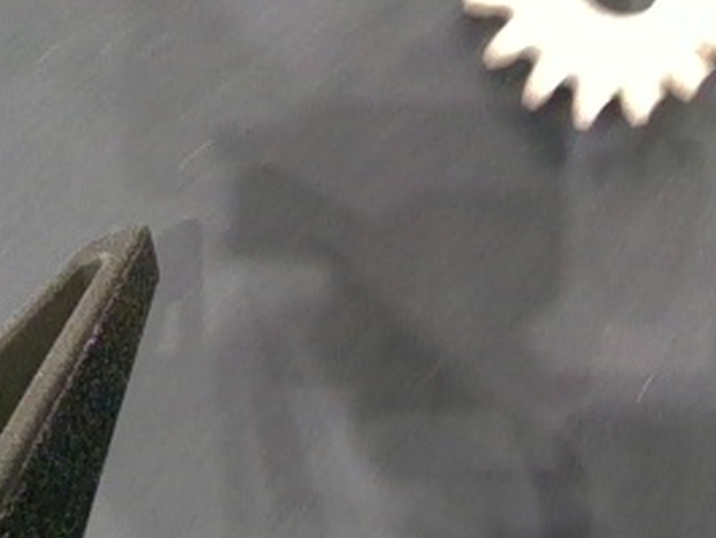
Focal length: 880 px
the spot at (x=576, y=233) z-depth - 0.16 metres
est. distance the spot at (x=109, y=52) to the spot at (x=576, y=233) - 0.09 metres
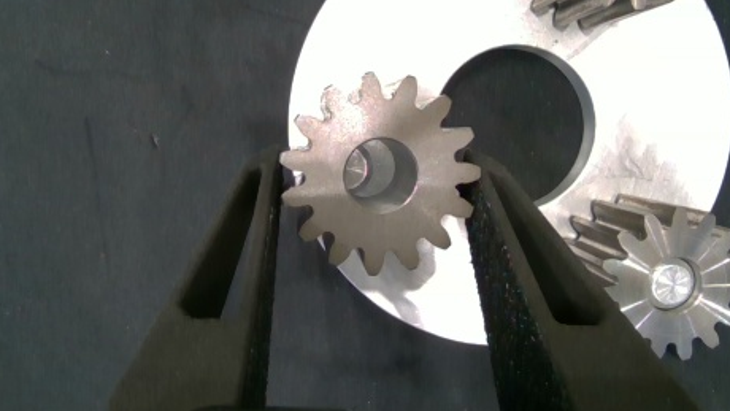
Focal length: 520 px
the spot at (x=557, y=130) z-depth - 0.17 metres
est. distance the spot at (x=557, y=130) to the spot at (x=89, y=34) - 0.15 metres
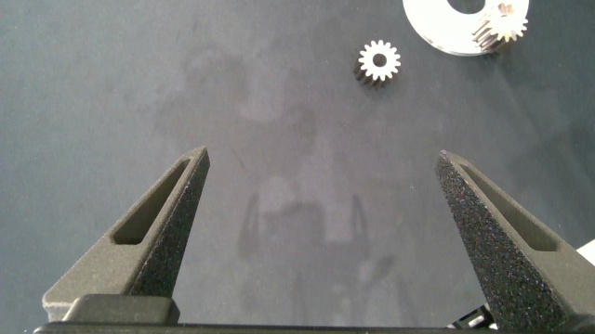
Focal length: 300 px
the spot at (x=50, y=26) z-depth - 0.32 metres
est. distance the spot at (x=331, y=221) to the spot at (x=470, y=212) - 0.22 metres
